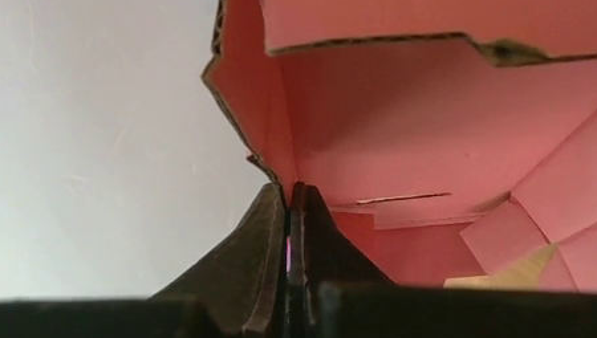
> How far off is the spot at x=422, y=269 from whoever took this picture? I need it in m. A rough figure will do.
0.22
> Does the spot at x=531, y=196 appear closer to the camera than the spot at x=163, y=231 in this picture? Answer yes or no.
yes
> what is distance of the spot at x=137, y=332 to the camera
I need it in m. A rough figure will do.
0.03
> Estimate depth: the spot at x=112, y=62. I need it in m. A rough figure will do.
0.58
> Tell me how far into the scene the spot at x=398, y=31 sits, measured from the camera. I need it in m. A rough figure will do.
0.07
